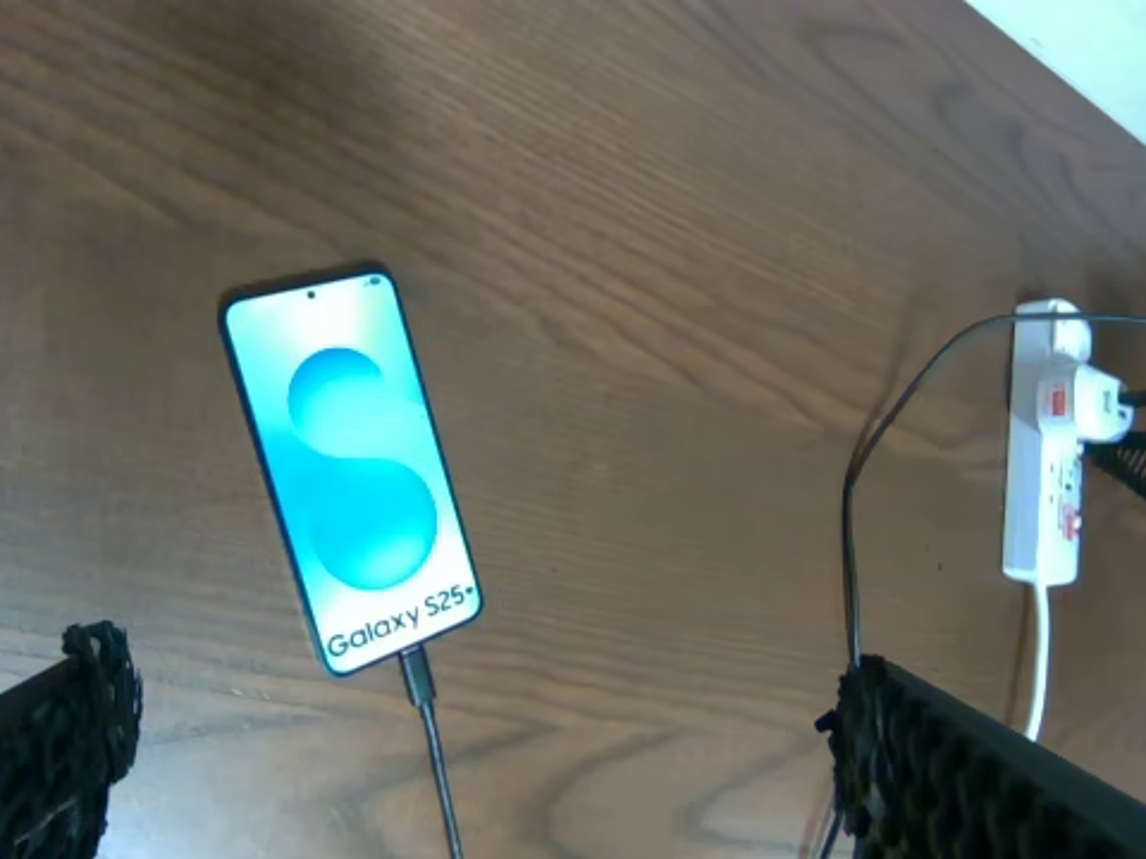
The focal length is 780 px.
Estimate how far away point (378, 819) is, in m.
0.323
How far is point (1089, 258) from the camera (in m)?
0.632
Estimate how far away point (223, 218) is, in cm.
30.6
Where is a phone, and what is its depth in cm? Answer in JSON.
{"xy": [313, 325], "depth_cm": 31.1}
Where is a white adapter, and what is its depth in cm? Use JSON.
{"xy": [1070, 413], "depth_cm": 51.3}
